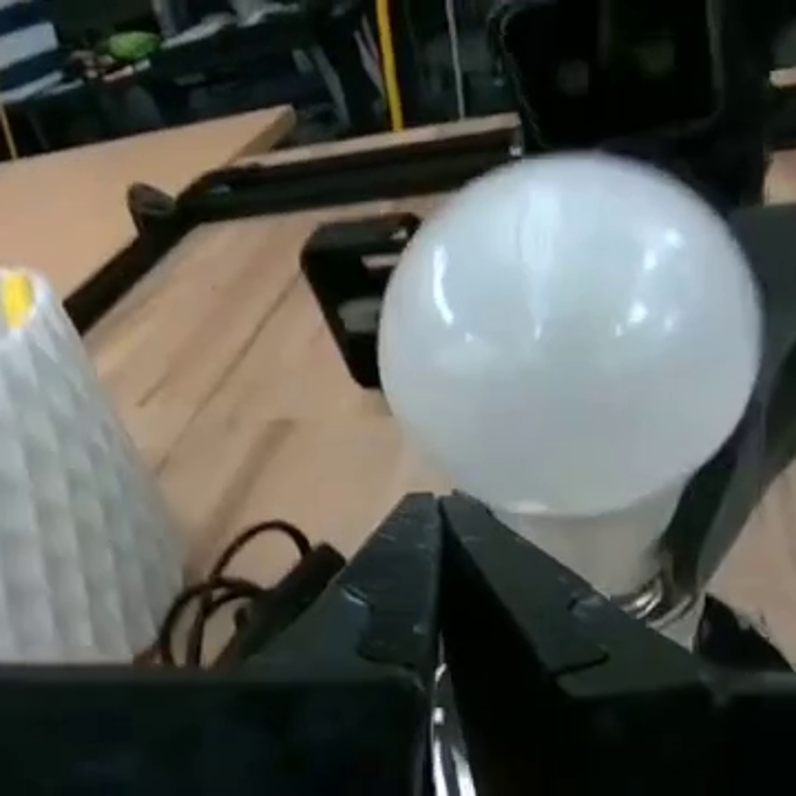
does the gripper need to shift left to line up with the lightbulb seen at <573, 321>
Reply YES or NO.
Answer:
NO
